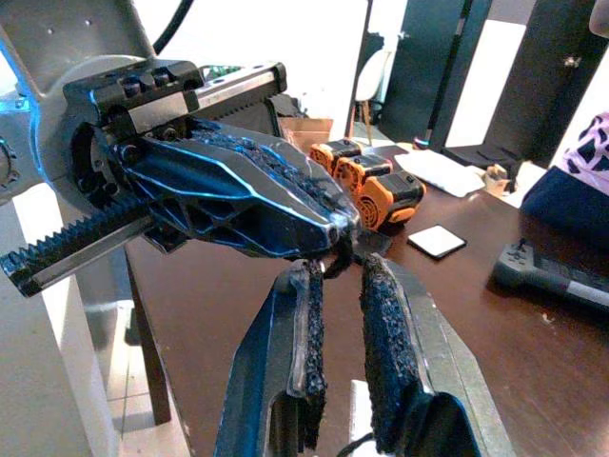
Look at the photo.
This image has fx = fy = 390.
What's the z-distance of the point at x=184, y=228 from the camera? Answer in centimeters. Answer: 10.5
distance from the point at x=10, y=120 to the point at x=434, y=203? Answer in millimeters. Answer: 639
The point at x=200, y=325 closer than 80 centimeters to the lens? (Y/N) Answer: Y
